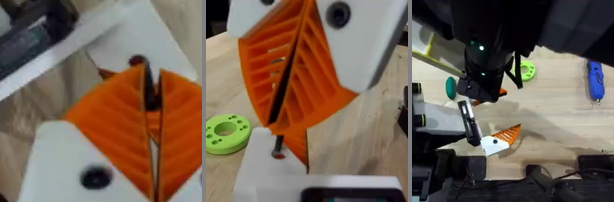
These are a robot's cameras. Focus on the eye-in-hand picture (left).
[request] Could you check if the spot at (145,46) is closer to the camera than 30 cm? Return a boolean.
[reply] True
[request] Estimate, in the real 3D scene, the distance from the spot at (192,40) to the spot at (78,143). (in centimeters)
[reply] 25.8 cm.
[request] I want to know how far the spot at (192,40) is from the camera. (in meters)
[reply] 0.384 m.
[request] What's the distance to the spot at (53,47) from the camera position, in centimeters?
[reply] 19.1 cm.
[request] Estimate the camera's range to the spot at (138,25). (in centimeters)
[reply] 20.2 cm.
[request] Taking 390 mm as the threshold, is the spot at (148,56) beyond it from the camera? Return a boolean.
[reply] False
